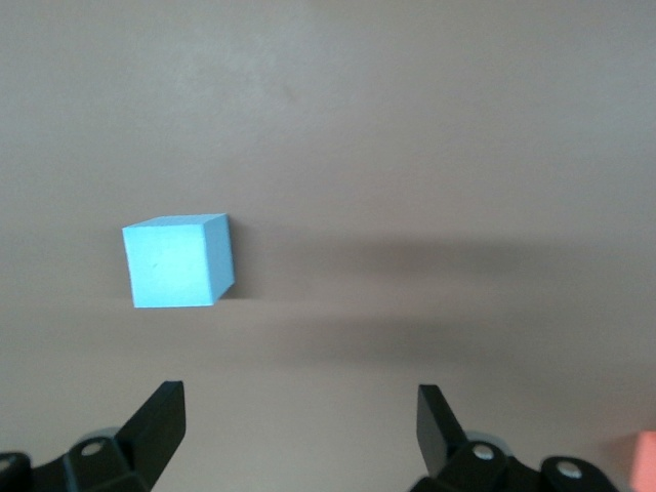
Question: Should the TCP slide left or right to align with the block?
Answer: Left.

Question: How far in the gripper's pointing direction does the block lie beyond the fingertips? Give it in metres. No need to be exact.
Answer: Roughly 0.12 meters.

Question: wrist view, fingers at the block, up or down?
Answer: Up.

